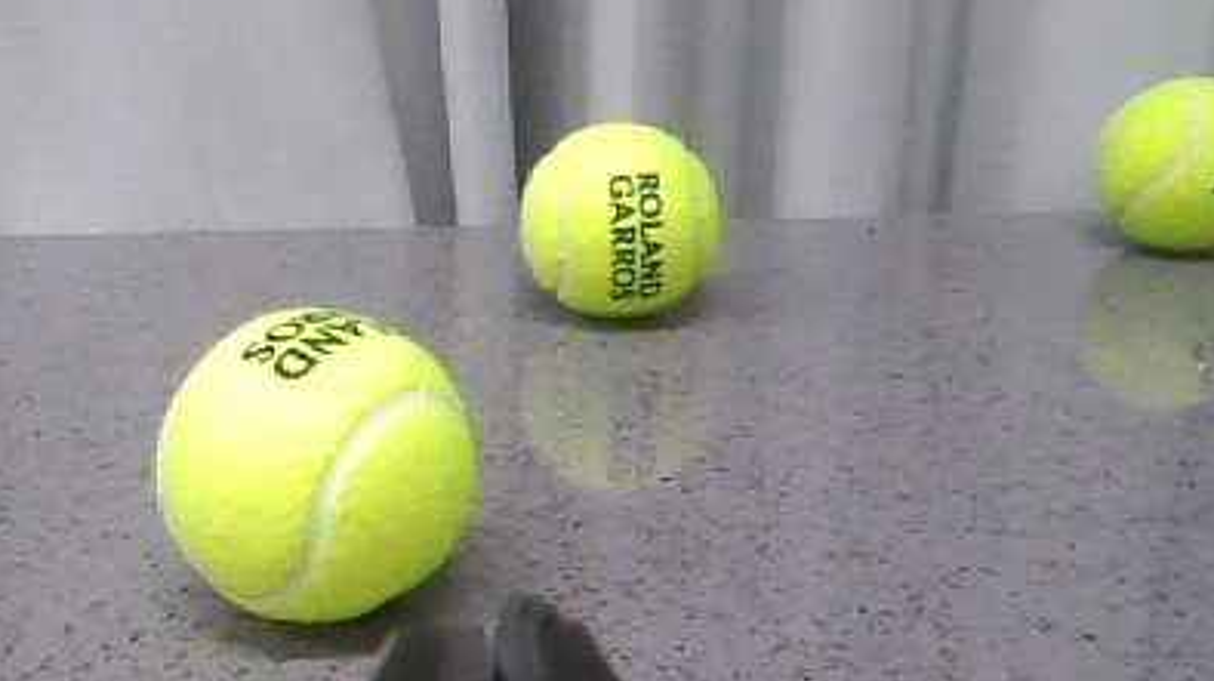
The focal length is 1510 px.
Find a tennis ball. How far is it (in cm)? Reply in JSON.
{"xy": [315, 448], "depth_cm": 30.1}
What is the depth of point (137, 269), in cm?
61.5
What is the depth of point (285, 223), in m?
0.66
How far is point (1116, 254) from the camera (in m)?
0.58
